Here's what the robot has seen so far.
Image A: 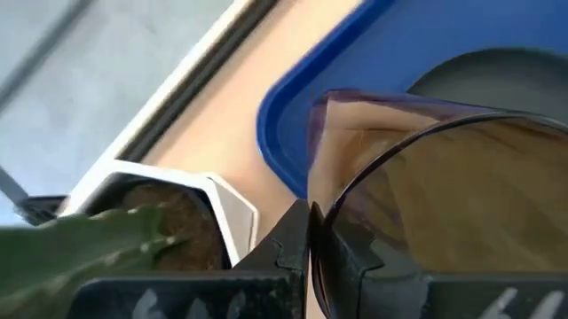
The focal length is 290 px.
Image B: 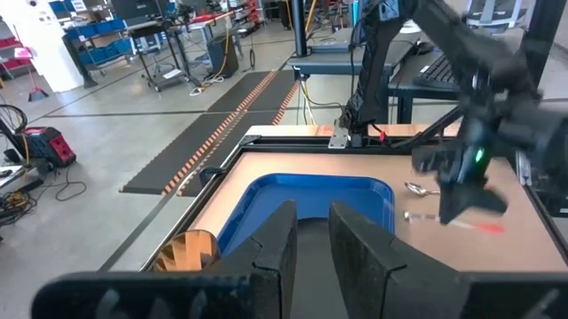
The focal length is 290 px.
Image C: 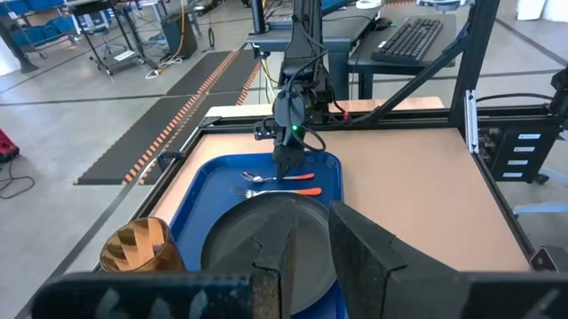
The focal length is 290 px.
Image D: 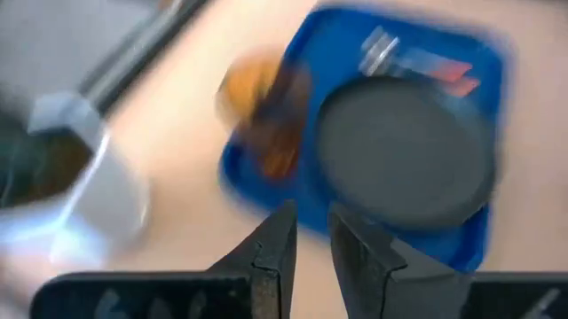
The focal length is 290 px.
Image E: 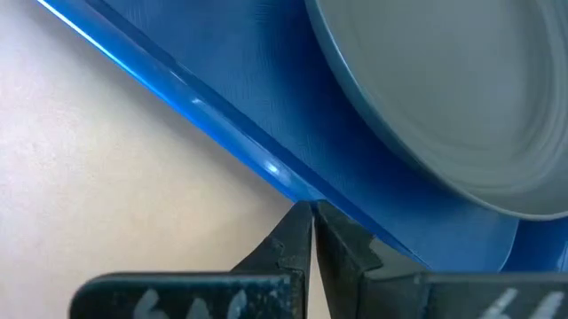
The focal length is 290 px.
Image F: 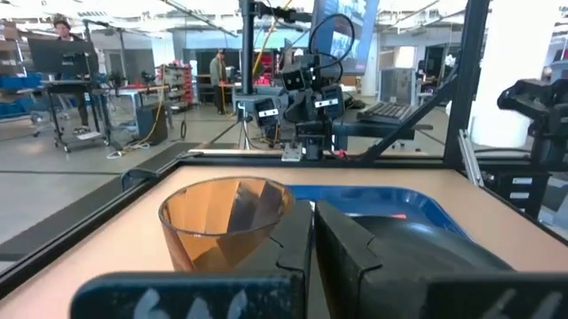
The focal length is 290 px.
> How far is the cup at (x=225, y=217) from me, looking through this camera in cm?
20.7 centimeters.
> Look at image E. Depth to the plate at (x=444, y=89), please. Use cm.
17.6 centimeters.
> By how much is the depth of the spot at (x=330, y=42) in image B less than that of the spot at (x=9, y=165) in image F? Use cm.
183.0 centimeters.
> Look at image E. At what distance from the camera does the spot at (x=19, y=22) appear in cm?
11.6 centimeters.
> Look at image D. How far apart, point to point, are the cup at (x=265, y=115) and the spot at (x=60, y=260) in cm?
34.3 centimeters.
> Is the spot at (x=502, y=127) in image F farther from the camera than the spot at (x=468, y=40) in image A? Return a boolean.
True
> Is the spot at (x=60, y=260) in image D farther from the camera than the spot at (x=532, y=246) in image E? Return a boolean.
True
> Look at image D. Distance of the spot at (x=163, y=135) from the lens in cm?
47.2 centimeters.
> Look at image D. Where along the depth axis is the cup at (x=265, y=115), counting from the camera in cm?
32.7 centimeters.
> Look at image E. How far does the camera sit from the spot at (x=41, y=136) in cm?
11.4 centimeters.
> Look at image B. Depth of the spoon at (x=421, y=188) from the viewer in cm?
66.6 centimeters.
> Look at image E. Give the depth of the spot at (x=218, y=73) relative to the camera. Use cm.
13.6 centimeters.
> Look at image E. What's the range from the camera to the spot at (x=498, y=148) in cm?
18.1 centimeters.
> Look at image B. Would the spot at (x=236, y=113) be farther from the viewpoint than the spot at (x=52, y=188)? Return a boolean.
True
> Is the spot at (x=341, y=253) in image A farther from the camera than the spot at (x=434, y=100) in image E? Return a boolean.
False
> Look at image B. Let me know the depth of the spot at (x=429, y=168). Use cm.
44.2 centimeters.
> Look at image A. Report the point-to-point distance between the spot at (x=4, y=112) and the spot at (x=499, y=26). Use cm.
203.8 centimeters.
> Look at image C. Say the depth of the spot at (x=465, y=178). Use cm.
61.4 centimeters.
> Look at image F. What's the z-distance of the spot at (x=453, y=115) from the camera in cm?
69.5 centimeters.
